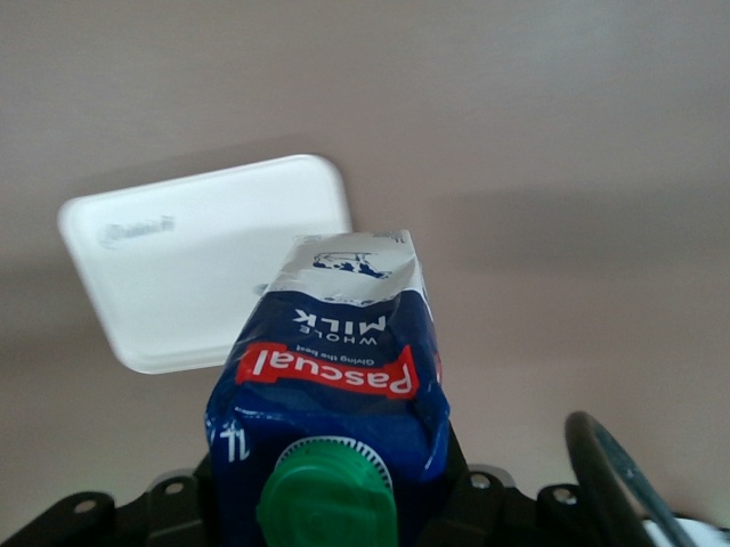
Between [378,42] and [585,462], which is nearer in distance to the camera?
[585,462]

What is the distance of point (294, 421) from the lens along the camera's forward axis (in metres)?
0.10

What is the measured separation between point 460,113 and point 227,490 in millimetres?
395

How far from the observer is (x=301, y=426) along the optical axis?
9.9 cm

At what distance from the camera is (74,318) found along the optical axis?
0.52 meters

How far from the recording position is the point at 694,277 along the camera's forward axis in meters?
0.47

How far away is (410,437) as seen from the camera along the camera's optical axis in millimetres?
101

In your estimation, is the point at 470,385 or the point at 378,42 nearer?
the point at 378,42

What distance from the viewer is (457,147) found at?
16.98 inches

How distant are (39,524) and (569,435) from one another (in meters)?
0.15

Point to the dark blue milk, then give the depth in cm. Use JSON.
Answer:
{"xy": [332, 377], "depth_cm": 11.1}

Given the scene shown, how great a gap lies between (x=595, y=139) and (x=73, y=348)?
0.63 meters

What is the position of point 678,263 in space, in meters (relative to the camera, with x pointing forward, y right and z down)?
(0.463, 0.329, -0.012)

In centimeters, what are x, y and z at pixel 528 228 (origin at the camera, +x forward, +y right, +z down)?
(45.7, 16.7, -4.9)

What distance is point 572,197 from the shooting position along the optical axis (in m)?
0.44

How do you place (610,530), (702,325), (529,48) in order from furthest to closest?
(702,325) > (529,48) > (610,530)

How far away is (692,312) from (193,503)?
0.55 m

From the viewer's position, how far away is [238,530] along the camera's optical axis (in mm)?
107
